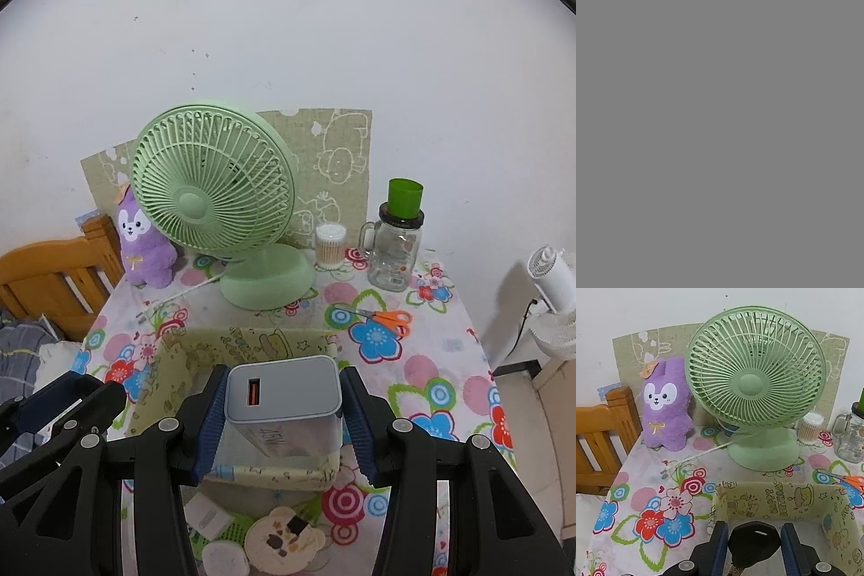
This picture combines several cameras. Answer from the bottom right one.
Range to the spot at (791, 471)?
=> ~42.3 centimeters
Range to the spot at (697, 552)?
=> ~8.0 centimeters
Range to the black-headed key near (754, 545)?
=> ~9.6 centimeters
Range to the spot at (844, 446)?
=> ~42.5 centimeters
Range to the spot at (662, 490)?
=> ~40.5 centimeters
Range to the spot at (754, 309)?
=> ~23.5 centimeters
